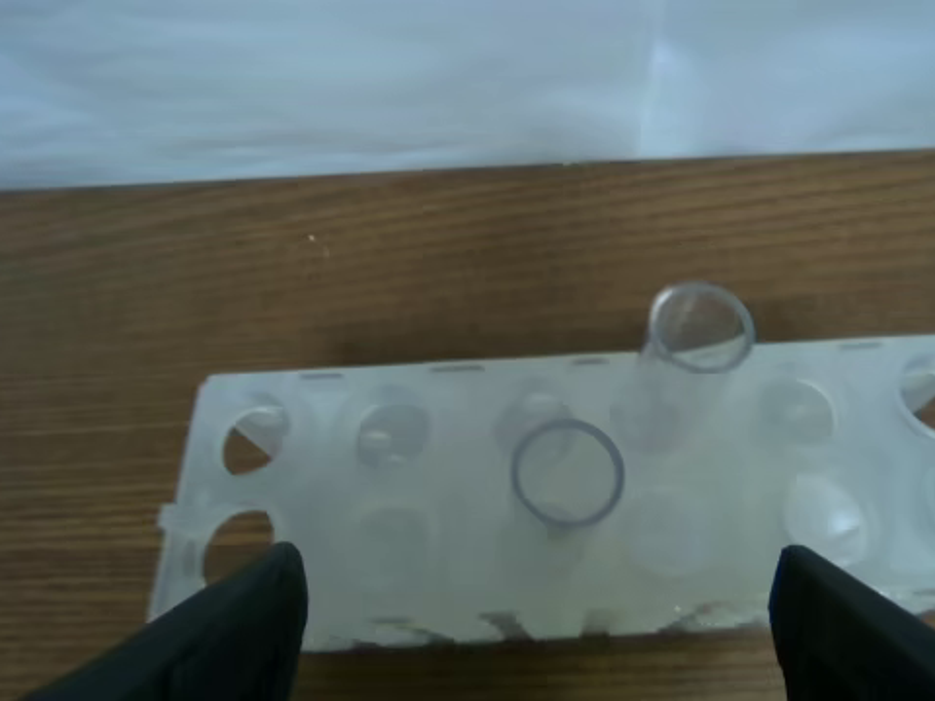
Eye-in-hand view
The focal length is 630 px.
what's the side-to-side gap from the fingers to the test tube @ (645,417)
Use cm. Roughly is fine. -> It comes to 2 cm to the right.
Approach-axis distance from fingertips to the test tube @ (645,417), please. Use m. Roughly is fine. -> That'd be 0.05 m.
